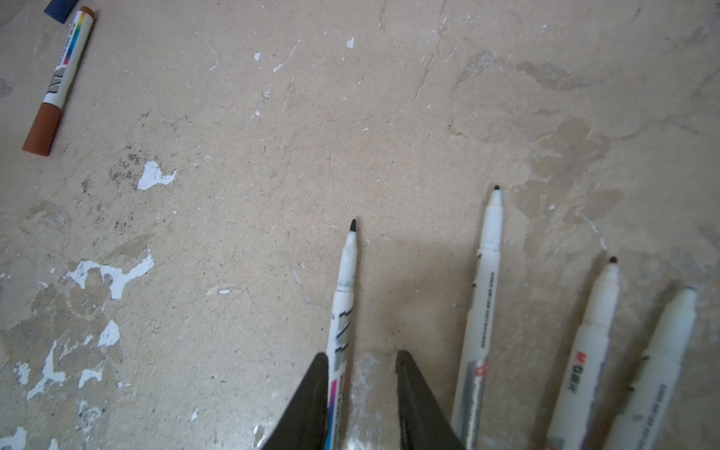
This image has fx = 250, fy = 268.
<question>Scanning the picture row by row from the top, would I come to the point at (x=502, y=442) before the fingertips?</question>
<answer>No</answer>
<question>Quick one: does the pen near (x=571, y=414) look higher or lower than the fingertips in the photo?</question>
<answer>Lower</answer>
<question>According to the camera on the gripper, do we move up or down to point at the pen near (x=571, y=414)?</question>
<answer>Down</answer>
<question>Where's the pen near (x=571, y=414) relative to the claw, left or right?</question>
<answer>Right</answer>
